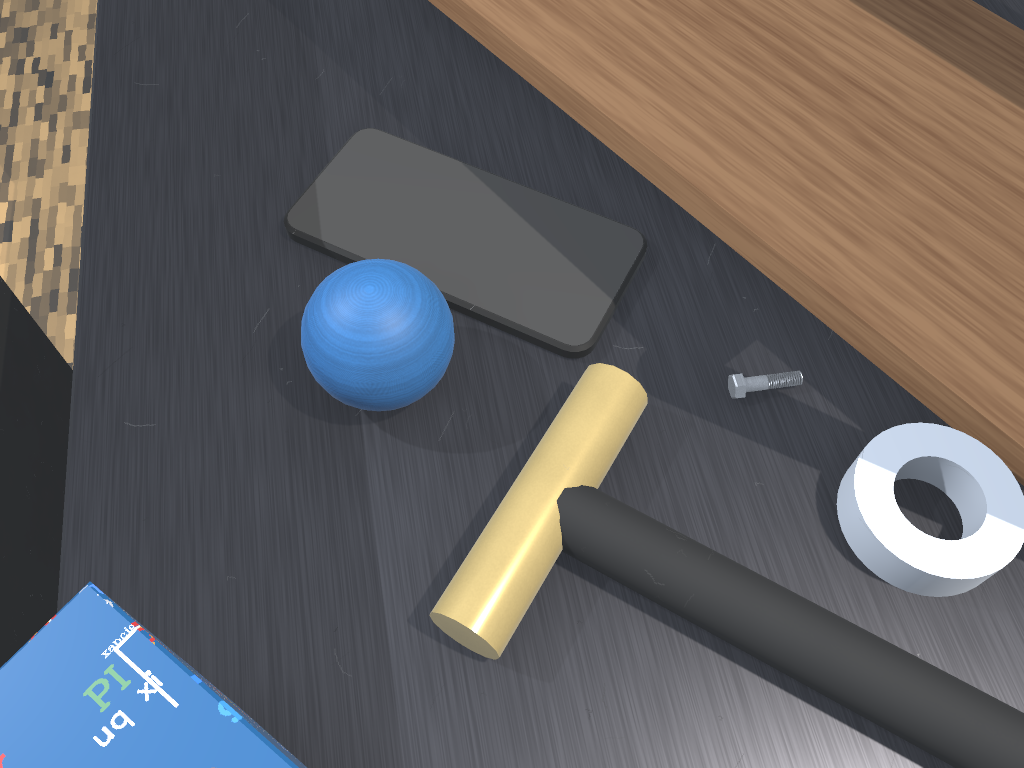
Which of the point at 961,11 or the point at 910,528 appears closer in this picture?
the point at 910,528

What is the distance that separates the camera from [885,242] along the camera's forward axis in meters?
0.378

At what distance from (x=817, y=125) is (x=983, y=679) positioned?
245mm

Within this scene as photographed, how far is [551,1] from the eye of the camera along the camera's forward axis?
1.498 feet

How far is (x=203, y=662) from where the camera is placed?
0.989ft

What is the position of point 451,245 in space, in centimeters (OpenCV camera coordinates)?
(-2.6, -5.9, 38.5)

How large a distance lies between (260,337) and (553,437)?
0.133 m

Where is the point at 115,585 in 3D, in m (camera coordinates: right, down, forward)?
(-0.139, 0.070, 0.315)

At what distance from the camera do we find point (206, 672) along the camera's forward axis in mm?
300

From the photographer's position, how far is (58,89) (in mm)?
1476

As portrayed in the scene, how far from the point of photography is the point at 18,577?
888 mm

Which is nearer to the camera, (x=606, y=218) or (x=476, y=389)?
(x=476, y=389)

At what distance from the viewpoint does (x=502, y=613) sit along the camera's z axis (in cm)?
28.7

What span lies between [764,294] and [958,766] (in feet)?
0.629

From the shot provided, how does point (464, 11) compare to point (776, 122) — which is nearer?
point (776, 122)

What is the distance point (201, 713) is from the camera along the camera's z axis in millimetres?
174
